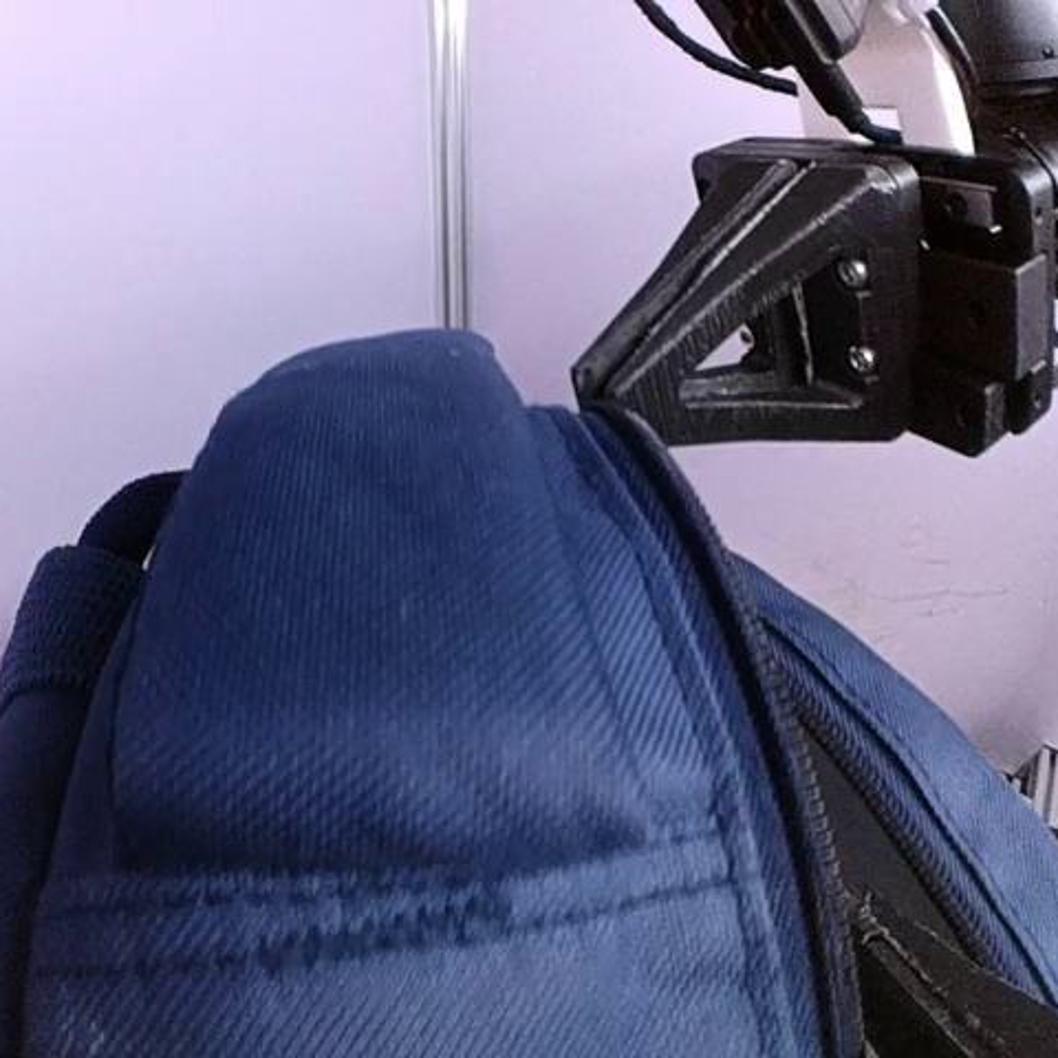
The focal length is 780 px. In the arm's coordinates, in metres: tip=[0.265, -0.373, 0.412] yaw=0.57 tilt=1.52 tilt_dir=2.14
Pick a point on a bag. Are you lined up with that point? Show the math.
Bag: at (411, 739)
Where the gripper would land if it went straight down: (450, 915)
Error right in the image ≈ -0.003 m
Error up in the image ≈ -0.010 m (as if seen from straight overhead; perspective puts the point's pixel above the landing spot)
Image right, in the arm's axes = (cos(yaw), sin(yaw)) = (cos(0.57), sin(0.57)) = (0.842, 0.540)
Image up, in the arm's axes = (-sin(yaw), cos(yaw)) = (-0.540, 0.842)
Move = error right × image right + error up × image up = -0.003 × (0.842, 0.540) + (-0.010) × (-0.540, 0.842) = (0.003, -0.010) m
Goal = tip + move = (0.265, -0.373) + (0.003, -0.010) = (0.268, -0.383) m
Length of the move = √(0.003² + (-0.010)²) = 0.010 m
Lined up (within 0.02 m)? 0.010 < 0.02, so yes
